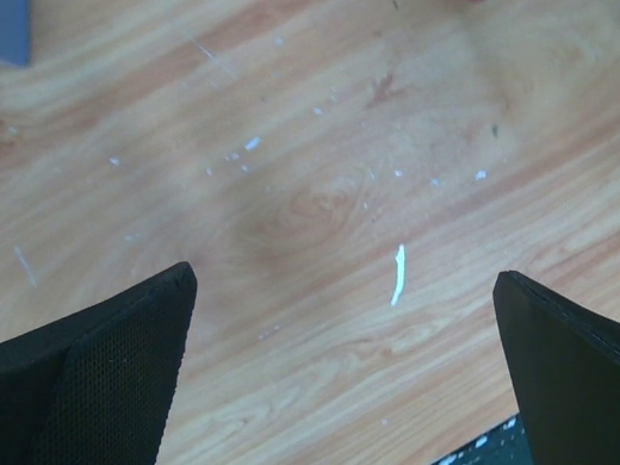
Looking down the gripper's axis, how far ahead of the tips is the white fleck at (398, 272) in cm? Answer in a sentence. Measured along the approach axis, the fingertips are short of the white fleck at (398, 272) by 8.0 centimeters.
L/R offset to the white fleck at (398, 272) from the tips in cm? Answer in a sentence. The lateral offset of the white fleck at (398, 272) from the gripper fingertips is 2.7 centimeters to the right.
